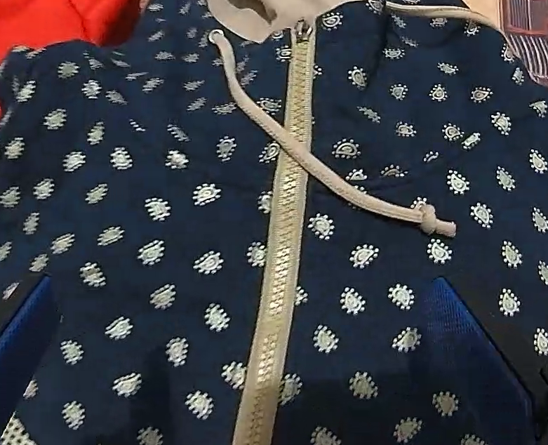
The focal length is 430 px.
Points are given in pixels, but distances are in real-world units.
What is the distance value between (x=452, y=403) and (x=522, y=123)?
0.138m

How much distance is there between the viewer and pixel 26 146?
204mm

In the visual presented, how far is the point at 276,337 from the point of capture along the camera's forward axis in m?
0.172

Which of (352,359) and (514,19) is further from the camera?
(514,19)

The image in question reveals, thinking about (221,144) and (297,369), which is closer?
(297,369)

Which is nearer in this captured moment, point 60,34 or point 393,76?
point 393,76

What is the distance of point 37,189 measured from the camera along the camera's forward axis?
0.201 metres

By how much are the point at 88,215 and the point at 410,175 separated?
0.152m

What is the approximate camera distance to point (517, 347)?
0.080 meters

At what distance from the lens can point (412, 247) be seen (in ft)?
0.592

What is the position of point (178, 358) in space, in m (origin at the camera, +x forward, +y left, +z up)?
(0.171, 0.038, -0.057)

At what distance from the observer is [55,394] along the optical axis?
16.3cm

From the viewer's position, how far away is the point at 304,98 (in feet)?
0.659

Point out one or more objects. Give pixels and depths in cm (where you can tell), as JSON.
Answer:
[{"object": "navy zip hoodie", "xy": [394, 185], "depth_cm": 18.6}, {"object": "red garment", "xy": [1, 45]}, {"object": "zipper", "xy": [289, 185], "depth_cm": 19.3}]

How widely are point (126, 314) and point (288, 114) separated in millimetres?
119

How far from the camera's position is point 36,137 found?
20.5 centimetres

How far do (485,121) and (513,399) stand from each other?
161 mm

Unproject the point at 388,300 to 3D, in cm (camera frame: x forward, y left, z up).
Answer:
(17.4, -4.7, -3.3)
